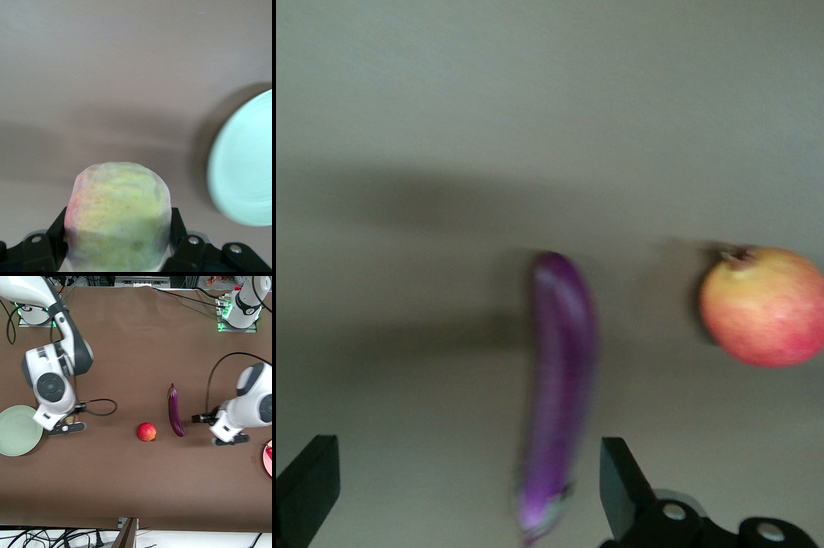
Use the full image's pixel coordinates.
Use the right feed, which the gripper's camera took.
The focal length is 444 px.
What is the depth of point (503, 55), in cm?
25.1
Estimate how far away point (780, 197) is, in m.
0.311
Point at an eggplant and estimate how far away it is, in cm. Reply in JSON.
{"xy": [560, 390], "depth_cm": 29.2}
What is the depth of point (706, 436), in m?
0.373
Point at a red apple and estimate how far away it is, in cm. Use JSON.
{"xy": [767, 307], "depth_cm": 27.4}
